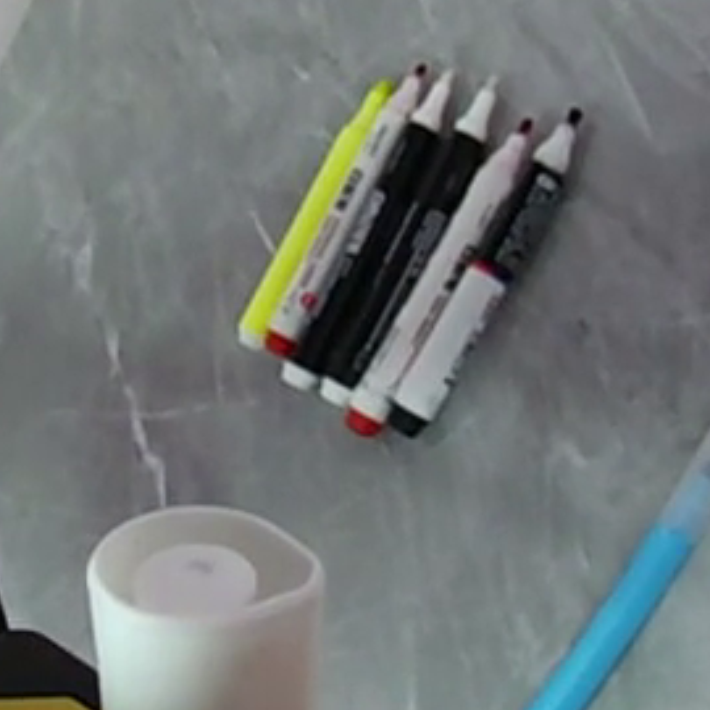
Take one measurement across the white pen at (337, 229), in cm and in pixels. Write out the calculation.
True span ≈ 13.0 cm
Edges: (274, 353), (422, 66)
Apparent span = sqrt((422 - 274)^2 + (353 - 66)^2) = 323 px
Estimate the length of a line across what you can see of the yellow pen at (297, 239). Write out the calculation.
True span ≈ 12.1 cm
Edges: (244, 345), (378, 82)
Apparent span = sqrt((378 - 244)^2 + (345 - 82)^2) = 295 px
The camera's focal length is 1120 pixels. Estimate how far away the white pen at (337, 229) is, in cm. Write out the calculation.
Distance = focal length * true span / apparent span = 1120 * 13.0 / 323 = 45.1 cm
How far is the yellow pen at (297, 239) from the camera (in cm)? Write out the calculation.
Distance = focal length * true span / apparent span = 1120 * 12.1 / 295 = 45.9 cm
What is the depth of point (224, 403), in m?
0.465
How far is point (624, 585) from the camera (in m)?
0.308
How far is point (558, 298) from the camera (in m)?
0.375
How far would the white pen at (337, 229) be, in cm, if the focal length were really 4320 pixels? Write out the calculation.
Distance = focal length * true span / apparent span = 4320 * 13.0 / 323 = 173.9 cm
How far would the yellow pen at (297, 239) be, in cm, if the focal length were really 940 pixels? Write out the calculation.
Distance = focal length * true span / apparent span = 940 * 12.1 / 295 = 38.6 cm
